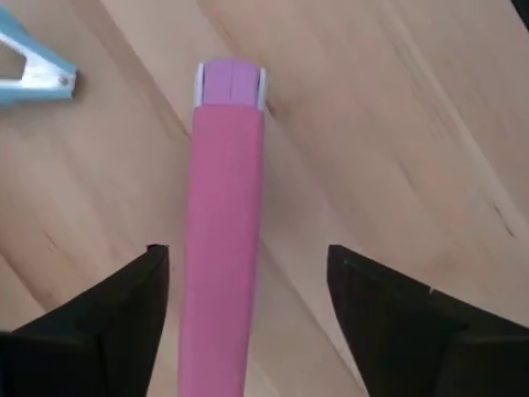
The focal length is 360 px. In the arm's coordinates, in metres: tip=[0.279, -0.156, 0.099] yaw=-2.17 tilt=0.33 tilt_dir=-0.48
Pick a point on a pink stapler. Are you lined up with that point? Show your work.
Pink stapler: at (222, 222)
Where the gripper would land: (247, 245)
Offset right in the image ≈ -0.010 m
Offset up in the image ≈ 0.010 m
Image right, in the arm's axes = (cos(yaw), sin(yaw)) = (cos(-2.17), sin(-2.17)) = (-0.564, -0.826)
Image up, in the arm's axes = (-sin(yaw), cos(yaw)) = (0.826, -0.564)
Move = offset right × image right + offset up × image up = -0.010 × (-0.564, -0.826) + 0.010 × (0.826, -0.564) = (0.014, 0.003) m
Target = tip + move = (0.279, -0.156) + (0.014, 0.003) = (0.293, -0.153) m
Length of the move = √(0.014² + 0.003²) = 0.014 m
Lined up (within 0.02 m)? 0.014 < 0.02, so yes
